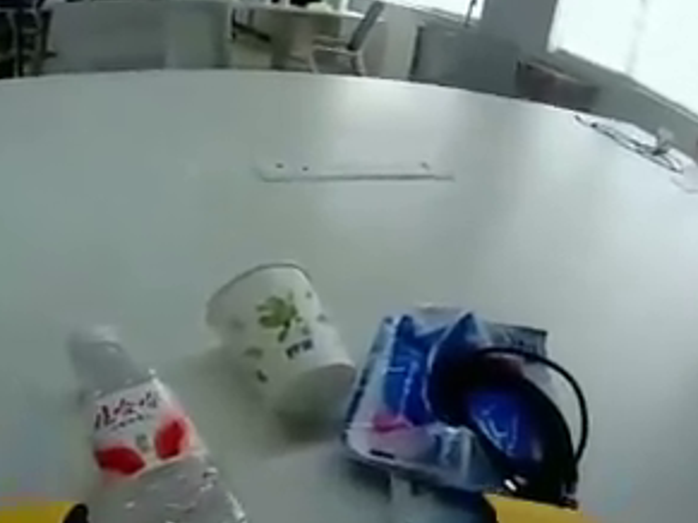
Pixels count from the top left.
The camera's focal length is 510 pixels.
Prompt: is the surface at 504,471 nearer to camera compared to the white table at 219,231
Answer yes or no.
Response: yes

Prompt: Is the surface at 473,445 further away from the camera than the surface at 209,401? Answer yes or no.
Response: no

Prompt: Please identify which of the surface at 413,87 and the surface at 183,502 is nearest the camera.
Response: the surface at 183,502

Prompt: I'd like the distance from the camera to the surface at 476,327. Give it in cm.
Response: approx. 33.7 cm

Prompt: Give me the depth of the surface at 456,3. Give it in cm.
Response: approx. 337.1 cm

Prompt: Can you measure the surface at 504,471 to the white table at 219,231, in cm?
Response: approx. 32.4 cm

